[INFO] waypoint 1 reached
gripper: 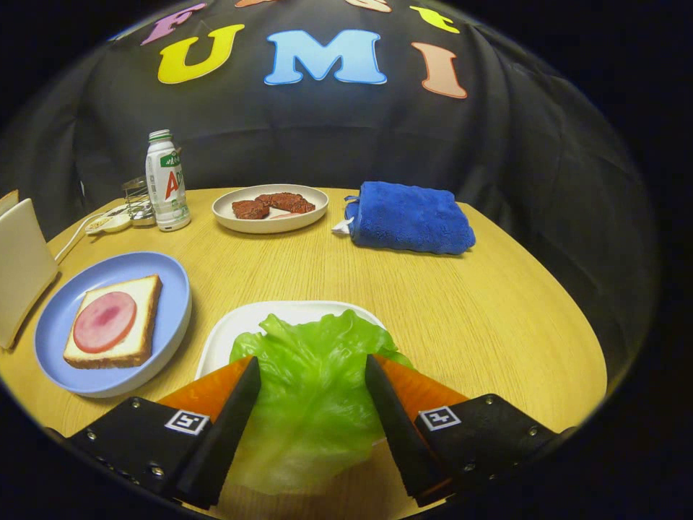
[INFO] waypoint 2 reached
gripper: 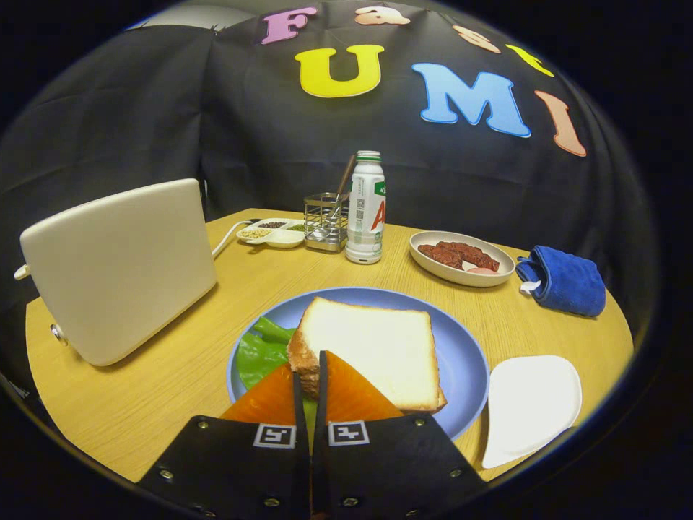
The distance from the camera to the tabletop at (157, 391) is 12.4 centimeters.
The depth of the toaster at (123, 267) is 13.0 centimeters.
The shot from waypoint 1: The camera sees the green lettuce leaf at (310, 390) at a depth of 12.2 centimeters.
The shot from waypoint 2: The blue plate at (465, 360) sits 16.8 centimeters from the camera.
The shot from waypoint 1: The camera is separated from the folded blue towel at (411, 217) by 30.5 centimeters.
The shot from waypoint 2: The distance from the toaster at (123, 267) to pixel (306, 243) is 33.1 centimeters.
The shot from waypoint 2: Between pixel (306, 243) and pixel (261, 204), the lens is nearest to pixel (306, 243).
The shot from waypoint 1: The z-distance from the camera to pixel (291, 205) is 40.5 centimeters.
